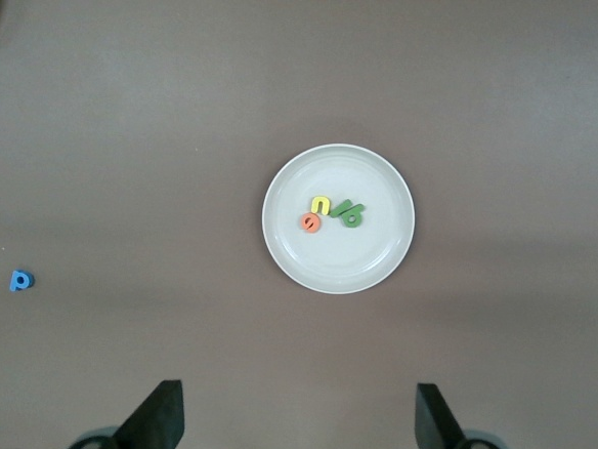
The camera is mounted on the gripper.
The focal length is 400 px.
up-down alignment to the plate at x=378, y=251, tool frame:
10 mm up
range to the plate at x=378, y=251:
544 mm
TCP lateral offset to the plate at x=378, y=251:
82 mm right
